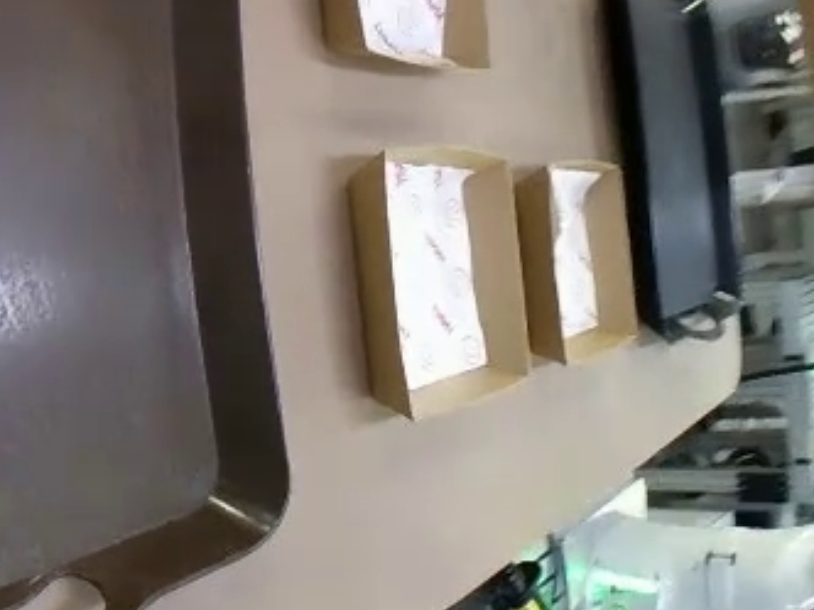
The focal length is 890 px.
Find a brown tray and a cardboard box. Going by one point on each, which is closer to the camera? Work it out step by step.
Brown tray: pixel (18, 393), depth ≈ 28.8 cm
Cardboard box: pixel (557, 339), depth ≈ 62.5 cm
Comparison: 28.8 < 62.5
Closer to the camera: brown tray
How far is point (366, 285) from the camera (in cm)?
46.7
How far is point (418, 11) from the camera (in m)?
0.517
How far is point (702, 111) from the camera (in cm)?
99.0
